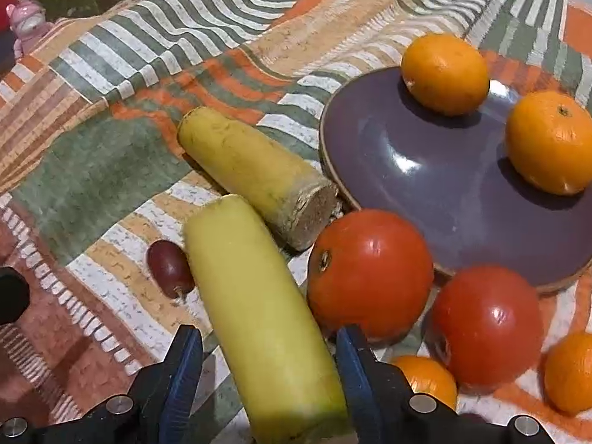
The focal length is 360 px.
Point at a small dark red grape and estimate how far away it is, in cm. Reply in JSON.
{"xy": [171, 268], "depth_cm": 15.4}
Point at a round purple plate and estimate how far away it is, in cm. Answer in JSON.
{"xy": [439, 189], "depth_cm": 18.7}
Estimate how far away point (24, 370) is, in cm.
13.0
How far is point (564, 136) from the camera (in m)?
0.143
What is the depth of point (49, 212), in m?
0.168
